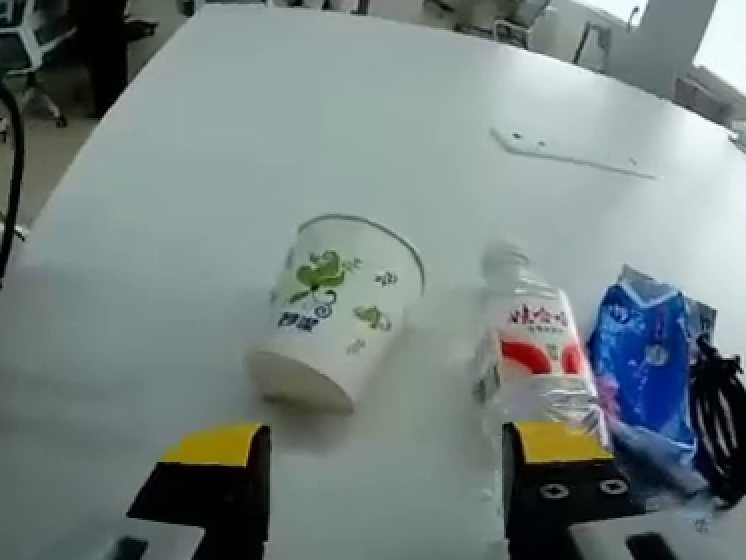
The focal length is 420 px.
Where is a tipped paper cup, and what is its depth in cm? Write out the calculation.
Position in the image: (335, 311)
Edges: (274, 290), (392, 339)
Span in the image = sqrt((392 - 274)^2 + (339 - 290)^2) = 128 px
True span: about 5.6 cm
Depth = focal length * true span / span in the image = 420 * 5.6 / 128 = 18.4 cm
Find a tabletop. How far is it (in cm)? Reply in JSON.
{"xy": [393, 127], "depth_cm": 43.8}
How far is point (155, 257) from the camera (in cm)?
24.1
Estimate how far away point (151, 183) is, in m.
0.292
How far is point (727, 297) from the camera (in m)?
0.351
